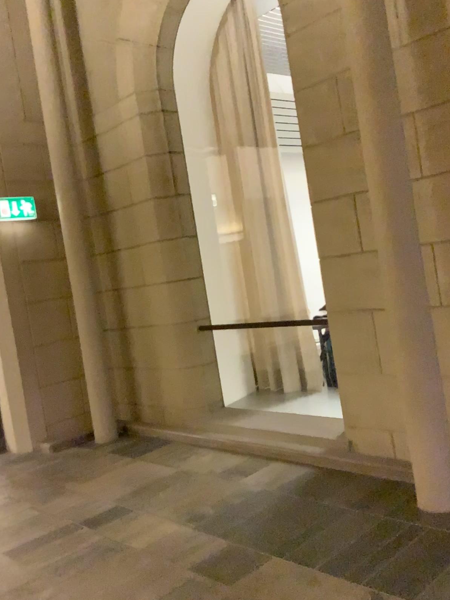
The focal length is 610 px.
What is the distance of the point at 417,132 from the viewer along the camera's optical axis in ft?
11.4

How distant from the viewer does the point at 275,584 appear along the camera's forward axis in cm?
271

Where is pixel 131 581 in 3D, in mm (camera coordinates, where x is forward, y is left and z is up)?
(2961, 448, -1342)

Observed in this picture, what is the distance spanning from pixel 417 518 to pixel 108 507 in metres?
1.92

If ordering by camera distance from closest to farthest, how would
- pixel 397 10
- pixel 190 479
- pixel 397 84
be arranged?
1. pixel 397 84
2. pixel 397 10
3. pixel 190 479

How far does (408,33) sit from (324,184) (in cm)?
107

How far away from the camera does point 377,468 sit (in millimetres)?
3768

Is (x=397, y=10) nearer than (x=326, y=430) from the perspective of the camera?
Yes

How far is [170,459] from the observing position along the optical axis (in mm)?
4707

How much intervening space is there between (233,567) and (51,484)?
2056mm

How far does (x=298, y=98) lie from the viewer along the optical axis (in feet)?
13.5

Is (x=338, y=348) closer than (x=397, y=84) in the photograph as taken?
No

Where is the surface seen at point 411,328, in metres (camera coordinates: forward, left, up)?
(3.08, -0.96, -0.15)

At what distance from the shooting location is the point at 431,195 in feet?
11.5

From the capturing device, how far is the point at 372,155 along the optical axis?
3.11m

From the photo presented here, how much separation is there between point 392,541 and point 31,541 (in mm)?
2052

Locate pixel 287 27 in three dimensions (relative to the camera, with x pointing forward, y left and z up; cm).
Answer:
(412, -43, 189)

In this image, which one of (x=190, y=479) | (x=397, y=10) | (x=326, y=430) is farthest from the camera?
(x=326, y=430)

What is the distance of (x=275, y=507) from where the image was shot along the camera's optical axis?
352 centimetres

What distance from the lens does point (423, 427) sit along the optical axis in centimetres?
311

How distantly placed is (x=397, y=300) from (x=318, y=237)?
1268 mm

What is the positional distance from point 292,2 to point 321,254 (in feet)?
5.71
